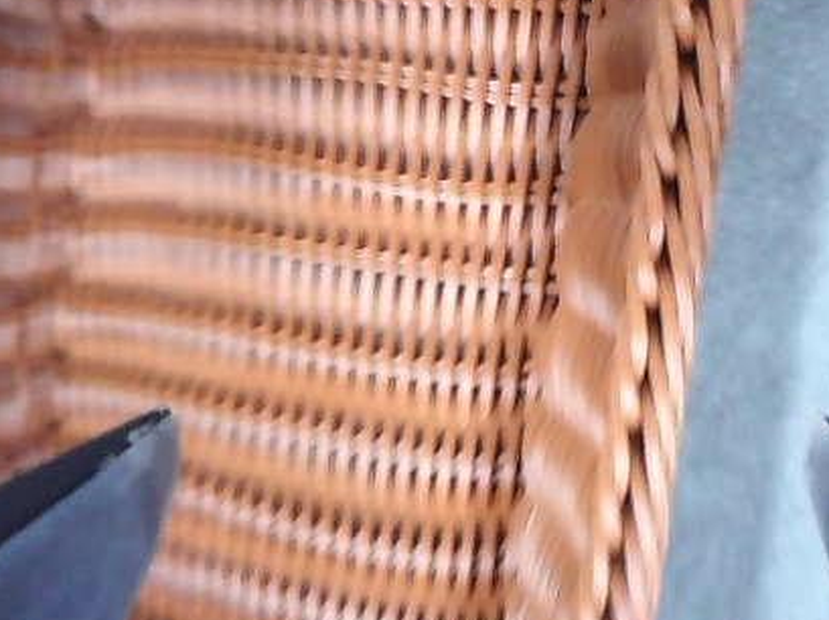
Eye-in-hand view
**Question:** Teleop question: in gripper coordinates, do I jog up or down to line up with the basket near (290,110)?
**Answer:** Up

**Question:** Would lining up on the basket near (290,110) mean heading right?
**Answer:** No

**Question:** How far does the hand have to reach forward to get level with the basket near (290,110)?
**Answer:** 10.6 centimeters

